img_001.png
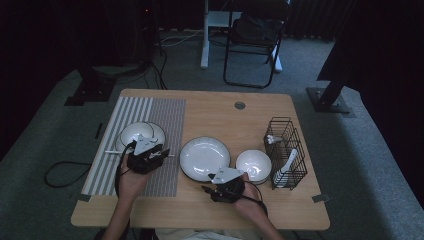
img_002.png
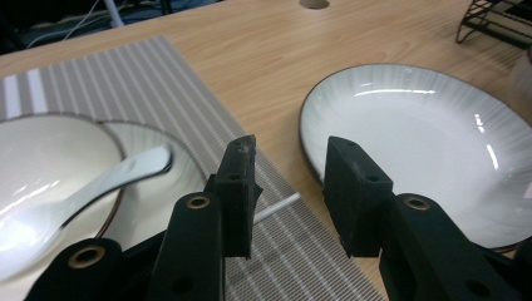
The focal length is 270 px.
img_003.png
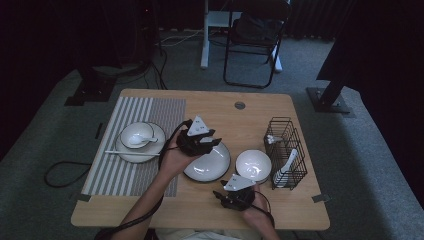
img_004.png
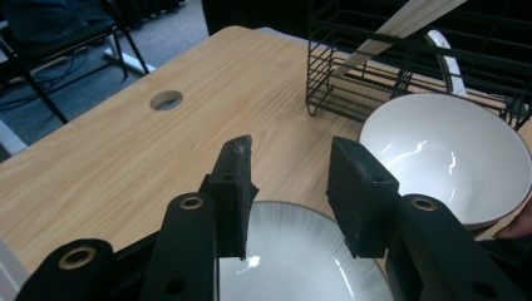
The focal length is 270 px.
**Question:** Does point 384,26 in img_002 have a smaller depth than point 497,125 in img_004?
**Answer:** no

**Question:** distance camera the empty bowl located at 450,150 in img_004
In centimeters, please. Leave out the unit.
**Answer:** 22.8

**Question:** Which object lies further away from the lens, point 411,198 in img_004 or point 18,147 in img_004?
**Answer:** point 18,147 in img_004

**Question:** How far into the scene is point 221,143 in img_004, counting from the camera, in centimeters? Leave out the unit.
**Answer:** 34.4

